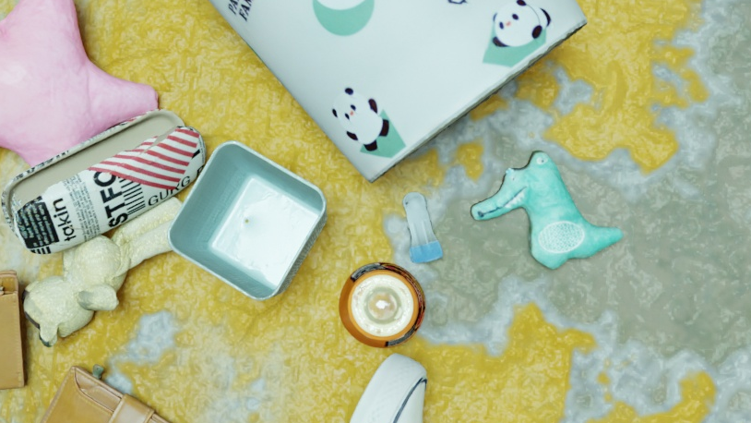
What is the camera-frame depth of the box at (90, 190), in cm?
67.5
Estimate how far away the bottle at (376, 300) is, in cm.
60.4
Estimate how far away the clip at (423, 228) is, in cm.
67.1
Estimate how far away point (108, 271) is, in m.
0.653
